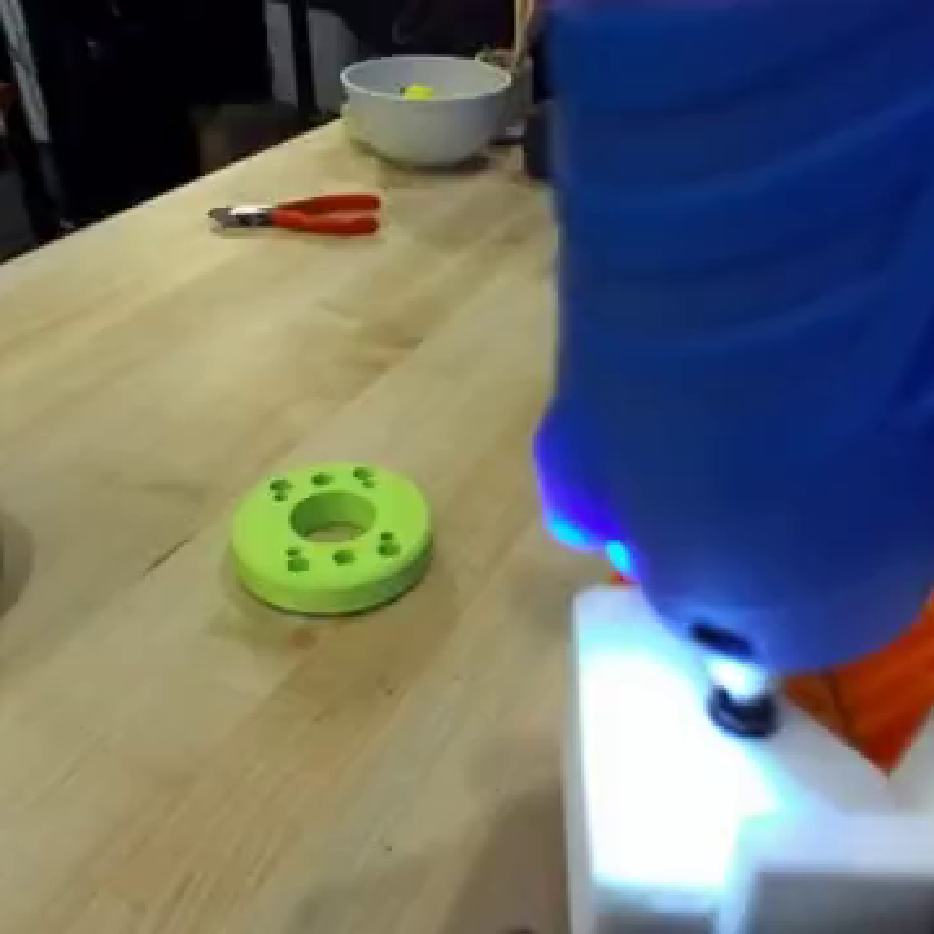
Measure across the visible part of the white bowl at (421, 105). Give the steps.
Actual size ≈ 14.5 cm
Edge pixels: (343, 111), (507, 111)
Size in the image = 507 − 343 = 164 px
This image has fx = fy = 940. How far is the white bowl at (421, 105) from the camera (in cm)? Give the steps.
Depth = focal length × actual size / size in the image = 940 × 14.5 / 164 = 83.1 cm
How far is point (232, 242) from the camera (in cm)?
71.7
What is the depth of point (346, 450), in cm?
49.9
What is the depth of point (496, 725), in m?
0.36
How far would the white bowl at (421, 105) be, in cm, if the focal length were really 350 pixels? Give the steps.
Depth = focal length × actual size / size in the image = 350 × 14.5 / 164 = 30.9 cm
